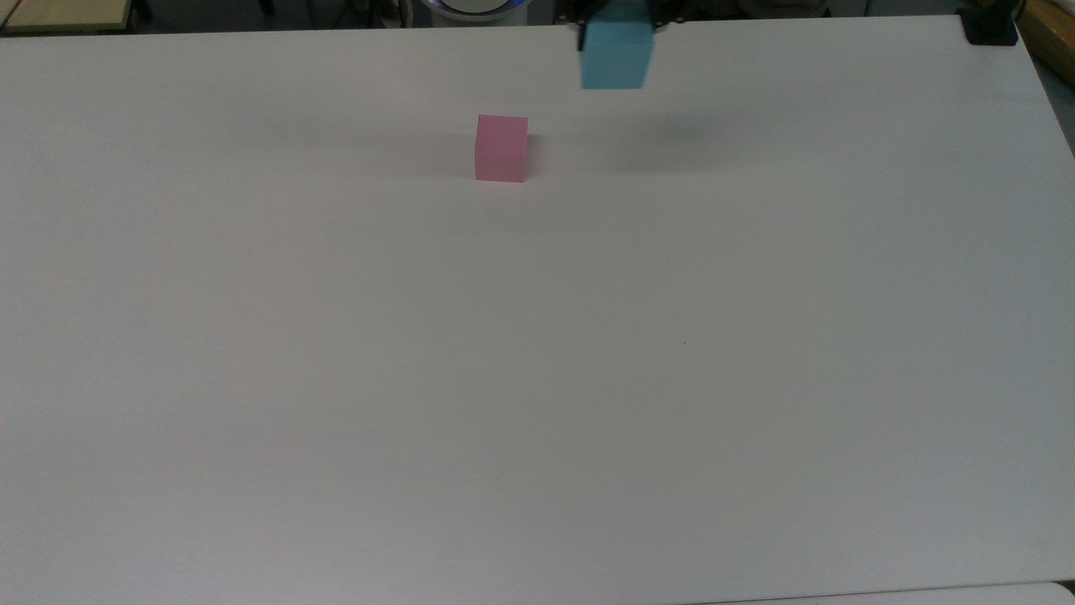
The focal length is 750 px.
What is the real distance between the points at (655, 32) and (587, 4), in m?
0.081
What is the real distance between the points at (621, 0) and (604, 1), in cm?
1.9
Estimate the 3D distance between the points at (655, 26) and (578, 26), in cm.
7.3
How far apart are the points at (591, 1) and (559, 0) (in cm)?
2.9
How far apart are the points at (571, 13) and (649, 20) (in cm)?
7.4
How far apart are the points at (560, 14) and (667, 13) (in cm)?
10.2
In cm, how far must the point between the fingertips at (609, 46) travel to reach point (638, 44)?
2.9
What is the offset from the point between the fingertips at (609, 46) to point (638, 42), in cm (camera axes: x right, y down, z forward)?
2.9, -0.4, 0.0
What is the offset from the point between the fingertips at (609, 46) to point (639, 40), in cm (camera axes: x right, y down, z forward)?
2.9, -0.4, -0.6
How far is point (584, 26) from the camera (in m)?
0.707
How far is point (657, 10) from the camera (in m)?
0.682
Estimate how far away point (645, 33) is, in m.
0.721
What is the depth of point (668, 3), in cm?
70.4
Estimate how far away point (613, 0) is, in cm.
67.7
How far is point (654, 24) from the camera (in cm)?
70.5
